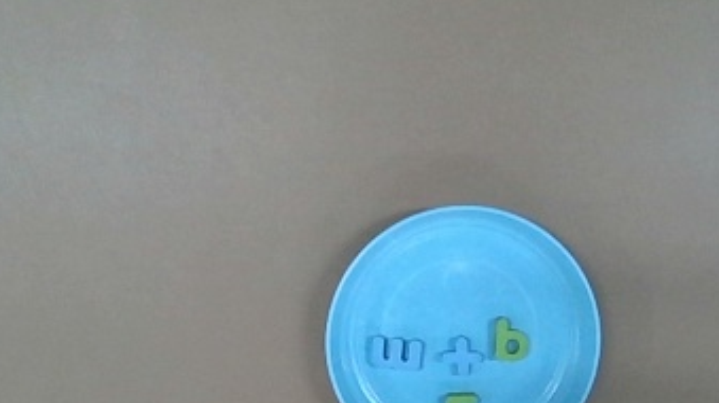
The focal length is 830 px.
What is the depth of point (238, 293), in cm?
61.8
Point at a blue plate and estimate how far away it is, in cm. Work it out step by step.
Location: (465, 317)
Opposite edges: (327, 340), (599, 340)
Size in the image = 599 − 327 = 272 px
Real size ≈ 19.8 cm
Distance = focal length × real size ÷ size in the image = 830 × 19.8 ÷ 272 = 60.4 cm
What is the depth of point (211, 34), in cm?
59.1
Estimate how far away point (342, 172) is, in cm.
60.7
